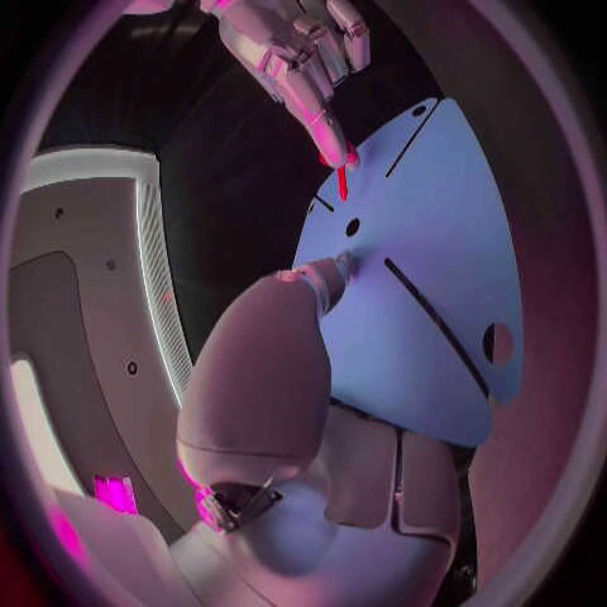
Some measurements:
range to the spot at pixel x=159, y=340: 46.3 in
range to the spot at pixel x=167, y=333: 49.2 in
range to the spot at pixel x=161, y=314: 47.3 in
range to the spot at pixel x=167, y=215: 44.7 in
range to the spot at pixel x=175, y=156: 37.1 in
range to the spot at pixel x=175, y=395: 49.5 in
